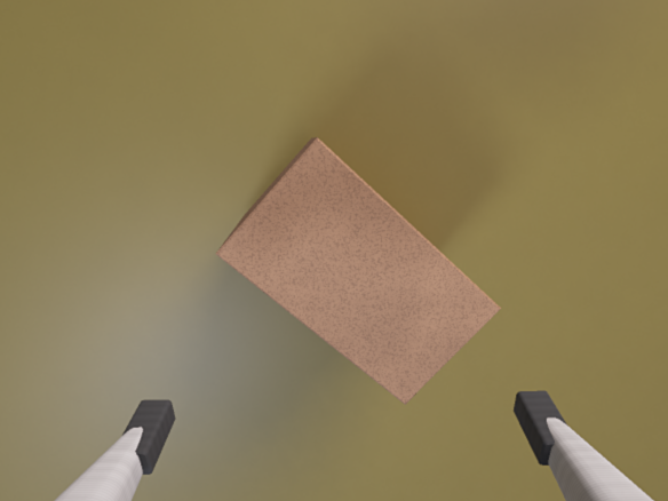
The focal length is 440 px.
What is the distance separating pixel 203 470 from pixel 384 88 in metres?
0.28

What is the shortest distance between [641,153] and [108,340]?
0.36m

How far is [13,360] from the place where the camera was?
28.5 cm

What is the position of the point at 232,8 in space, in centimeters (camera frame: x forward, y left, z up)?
(24.5, 5.6, 13.4)

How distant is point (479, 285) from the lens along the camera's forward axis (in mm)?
296

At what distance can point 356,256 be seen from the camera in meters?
0.18

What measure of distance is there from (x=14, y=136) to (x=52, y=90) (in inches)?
1.35

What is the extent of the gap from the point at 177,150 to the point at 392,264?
0.15 m

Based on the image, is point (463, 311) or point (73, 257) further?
point (73, 257)

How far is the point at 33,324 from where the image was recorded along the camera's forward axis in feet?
0.92

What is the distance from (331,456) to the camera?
1.050 ft

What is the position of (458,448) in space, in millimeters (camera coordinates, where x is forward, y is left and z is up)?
(326, -92, -147)

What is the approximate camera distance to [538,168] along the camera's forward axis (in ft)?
0.92

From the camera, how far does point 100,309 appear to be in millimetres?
281

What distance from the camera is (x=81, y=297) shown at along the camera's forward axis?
0.28 metres
